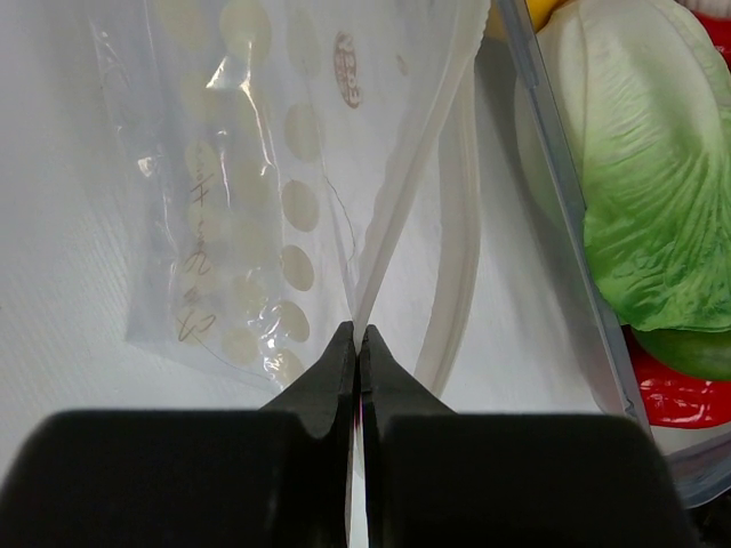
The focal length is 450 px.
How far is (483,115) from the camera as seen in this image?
10.52 inches

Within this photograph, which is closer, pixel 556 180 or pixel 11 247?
pixel 556 180

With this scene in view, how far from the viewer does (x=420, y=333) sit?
0.30 meters

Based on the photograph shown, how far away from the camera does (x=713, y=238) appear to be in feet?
0.65

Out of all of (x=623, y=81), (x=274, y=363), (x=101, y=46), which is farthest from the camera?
(x=274, y=363)

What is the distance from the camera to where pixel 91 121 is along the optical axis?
0.22 meters

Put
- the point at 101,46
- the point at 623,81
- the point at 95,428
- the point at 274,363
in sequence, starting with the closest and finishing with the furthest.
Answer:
the point at 95,428 → the point at 623,81 → the point at 101,46 → the point at 274,363

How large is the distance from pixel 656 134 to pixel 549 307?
156 millimetres

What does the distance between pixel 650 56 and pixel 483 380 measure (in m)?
0.22

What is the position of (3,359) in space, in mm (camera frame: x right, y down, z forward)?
(-197, 44, 238)

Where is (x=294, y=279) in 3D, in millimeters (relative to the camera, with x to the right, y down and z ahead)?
(-43, 1, 259)

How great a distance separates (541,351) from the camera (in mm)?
332

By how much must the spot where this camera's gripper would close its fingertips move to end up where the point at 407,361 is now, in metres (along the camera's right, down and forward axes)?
(0.029, 0.037, 0.154)

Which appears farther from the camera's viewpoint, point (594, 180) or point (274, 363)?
point (274, 363)

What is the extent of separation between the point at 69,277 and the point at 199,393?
9.8 cm

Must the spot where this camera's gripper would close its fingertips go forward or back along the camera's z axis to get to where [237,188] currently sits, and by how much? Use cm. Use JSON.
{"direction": "forward", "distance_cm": 8.9}

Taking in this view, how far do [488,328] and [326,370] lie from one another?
231 millimetres

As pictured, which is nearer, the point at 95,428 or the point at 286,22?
the point at 95,428

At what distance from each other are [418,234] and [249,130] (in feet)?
0.38

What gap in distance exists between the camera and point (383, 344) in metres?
0.13

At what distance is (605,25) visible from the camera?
0.18 meters

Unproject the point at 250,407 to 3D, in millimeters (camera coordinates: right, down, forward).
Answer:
(-74, 82, 282)

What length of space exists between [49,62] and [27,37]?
0.01m

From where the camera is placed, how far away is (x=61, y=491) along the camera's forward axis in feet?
0.10

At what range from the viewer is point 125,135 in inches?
8.77

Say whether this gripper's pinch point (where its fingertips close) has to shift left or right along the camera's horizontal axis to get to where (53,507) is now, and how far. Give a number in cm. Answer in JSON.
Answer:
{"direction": "left", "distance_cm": 1.9}

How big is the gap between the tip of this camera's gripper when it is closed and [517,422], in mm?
116
